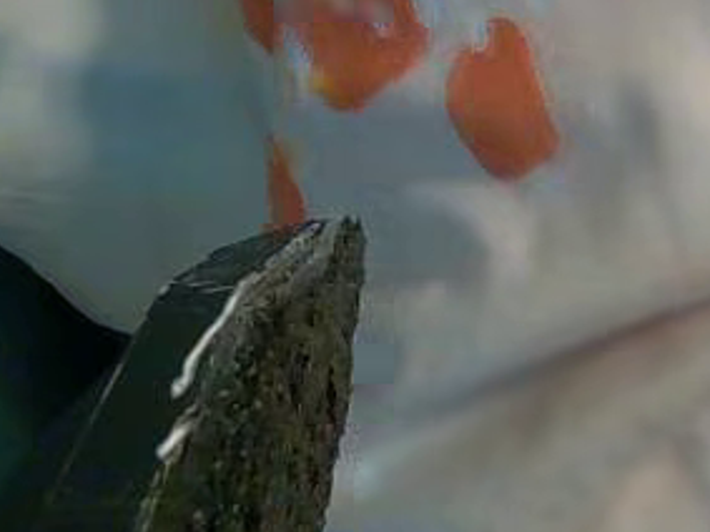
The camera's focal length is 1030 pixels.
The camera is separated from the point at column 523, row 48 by seven inches.
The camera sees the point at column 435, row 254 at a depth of seven inches.
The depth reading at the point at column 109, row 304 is fifteen inches.
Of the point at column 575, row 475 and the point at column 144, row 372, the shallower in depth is the point at column 144, row 372.
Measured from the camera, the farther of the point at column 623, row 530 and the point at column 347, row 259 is the point at column 623, row 530.
